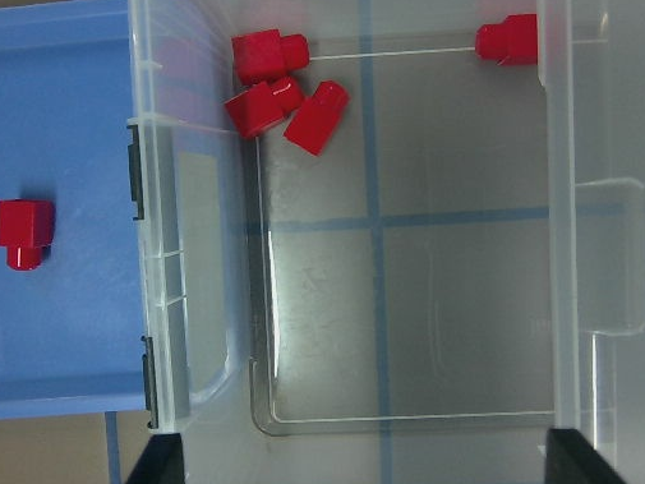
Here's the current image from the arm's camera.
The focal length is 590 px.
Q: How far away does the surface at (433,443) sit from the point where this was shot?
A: It's 48.7 cm away.
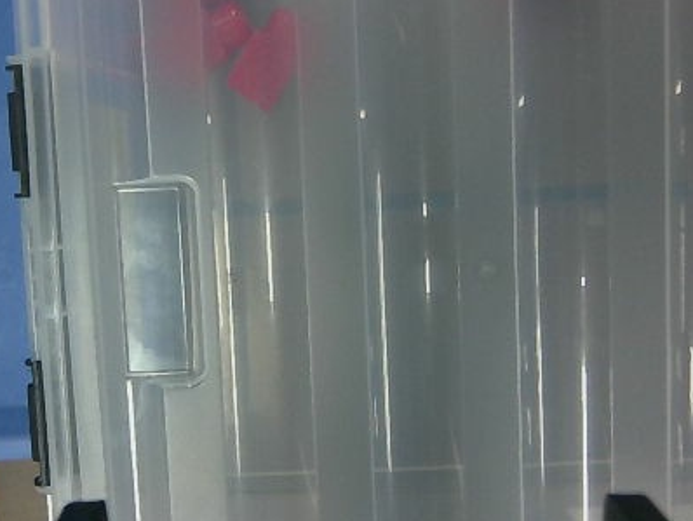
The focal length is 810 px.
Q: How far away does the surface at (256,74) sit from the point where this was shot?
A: It's 44.4 cm away.
